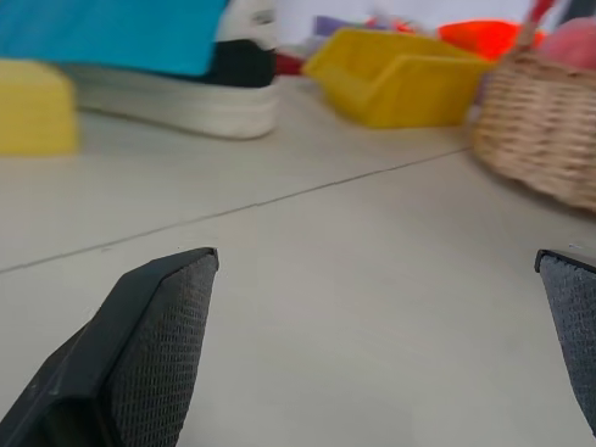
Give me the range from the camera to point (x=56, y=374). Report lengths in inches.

2.5

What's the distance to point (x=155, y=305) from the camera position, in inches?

2.9

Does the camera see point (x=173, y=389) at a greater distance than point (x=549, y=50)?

nope

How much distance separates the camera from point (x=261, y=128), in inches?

15.9

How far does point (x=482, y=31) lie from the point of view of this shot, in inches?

24.6

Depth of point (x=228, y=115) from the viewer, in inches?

15.2

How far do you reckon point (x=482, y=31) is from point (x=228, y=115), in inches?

16.5

